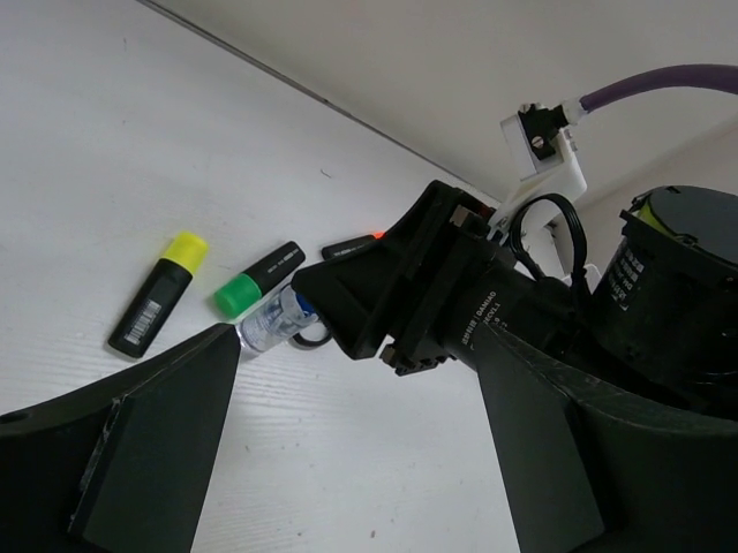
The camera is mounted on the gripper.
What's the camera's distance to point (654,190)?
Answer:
15.4 cm
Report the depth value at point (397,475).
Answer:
40.9 cm
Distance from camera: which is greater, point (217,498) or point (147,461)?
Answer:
Point (217,498)
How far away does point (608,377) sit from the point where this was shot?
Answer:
17.5 cm
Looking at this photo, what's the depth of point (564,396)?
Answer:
8.4 cm
